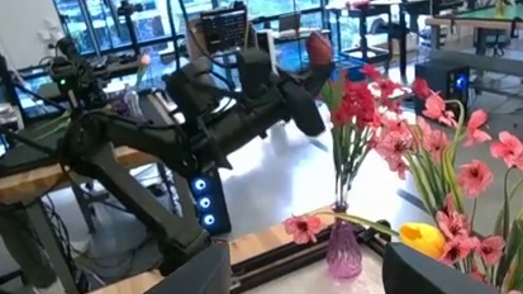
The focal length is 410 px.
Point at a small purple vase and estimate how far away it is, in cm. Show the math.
Pixel: (343, 255)
Endpoints: (327, 249), (360, 249)
Size in the image = 360 - 327 = 33 px
Actual size: about 6.8 cm
Depth = focal length * actual size / size in the image = 410 * 6.8 / 33 = 84.5 cm
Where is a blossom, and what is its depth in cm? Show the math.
Pixel: (475, 178)
Endpoints: (460, 187), (488, 169)
Size in the image = sqrt((488 - 460)^2 + (187 - 169)^2) = 33 px
Actual size: about 2.9 cm
Depth = focal length * actual size / size in the image = 410 * 2.9 / 33 = 36.0 cm
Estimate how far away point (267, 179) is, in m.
3.222
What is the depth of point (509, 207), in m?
0.369
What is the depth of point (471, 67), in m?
3.502
